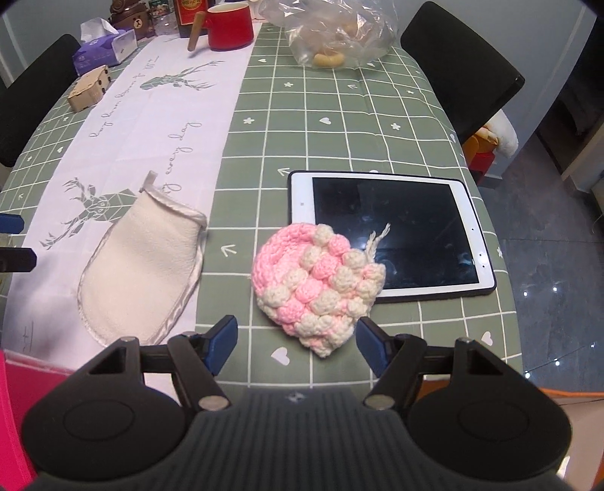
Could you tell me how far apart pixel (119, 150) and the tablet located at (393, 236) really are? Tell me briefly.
approx 36.3 cm

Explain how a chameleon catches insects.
A chameleon shoots out its long, sticky tongue to catch insects.

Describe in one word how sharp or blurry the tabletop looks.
Sharp

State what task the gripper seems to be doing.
Picking up a knitted item

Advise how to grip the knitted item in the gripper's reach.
Pinch gently, avoiding loose yarn

